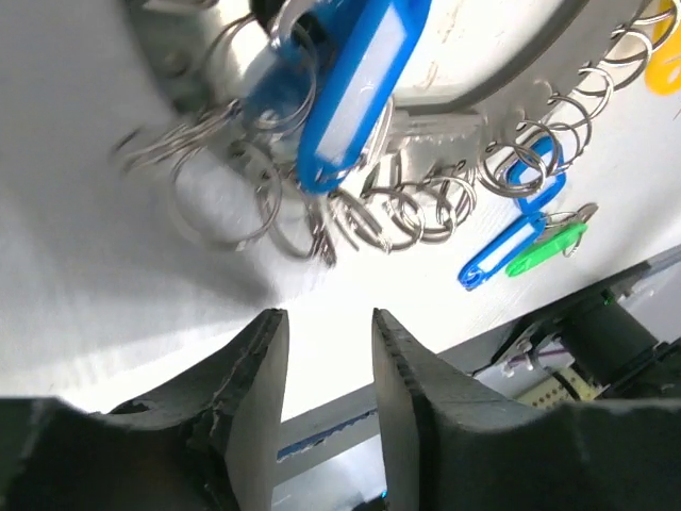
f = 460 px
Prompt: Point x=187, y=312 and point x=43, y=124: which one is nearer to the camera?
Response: point x=43, y=124

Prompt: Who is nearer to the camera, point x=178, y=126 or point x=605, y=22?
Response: point x=178, y=126

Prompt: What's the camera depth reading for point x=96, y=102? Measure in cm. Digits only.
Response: 8.2

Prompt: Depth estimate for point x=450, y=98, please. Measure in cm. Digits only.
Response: 12.8

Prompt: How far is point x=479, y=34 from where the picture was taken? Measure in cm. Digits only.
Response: 11.7

